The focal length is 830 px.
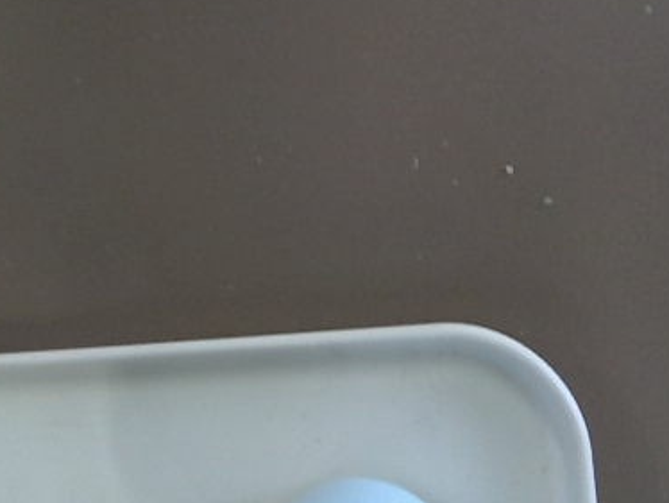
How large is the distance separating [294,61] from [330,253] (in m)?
0.055

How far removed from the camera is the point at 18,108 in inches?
9.66

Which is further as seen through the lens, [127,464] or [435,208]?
[127,464]

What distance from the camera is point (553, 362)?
8.70 inches

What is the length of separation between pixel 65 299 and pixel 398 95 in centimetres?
11.4

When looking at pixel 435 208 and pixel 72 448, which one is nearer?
pixel 435 208

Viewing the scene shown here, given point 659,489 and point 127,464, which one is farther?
point 127,464

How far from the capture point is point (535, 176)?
0.717ft

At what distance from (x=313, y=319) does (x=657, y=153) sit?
0.335ft

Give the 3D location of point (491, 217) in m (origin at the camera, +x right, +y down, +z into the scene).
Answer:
(0.042, -0.009, 0.221)

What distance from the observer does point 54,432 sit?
24.8cm

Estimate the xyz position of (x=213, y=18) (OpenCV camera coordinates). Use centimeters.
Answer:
(-3.4, -6.6, 23.2)

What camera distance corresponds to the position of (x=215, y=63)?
9.18 inches

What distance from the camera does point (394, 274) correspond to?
22.7 centimetres

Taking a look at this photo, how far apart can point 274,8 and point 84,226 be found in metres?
0.084

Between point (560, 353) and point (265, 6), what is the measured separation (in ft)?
0.410

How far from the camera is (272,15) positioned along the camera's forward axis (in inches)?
9.02

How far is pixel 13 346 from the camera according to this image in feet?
0.821

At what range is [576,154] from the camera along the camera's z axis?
216 millimetres

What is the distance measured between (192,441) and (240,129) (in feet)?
0.293

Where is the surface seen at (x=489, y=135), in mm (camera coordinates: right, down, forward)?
(42, -31, 220)
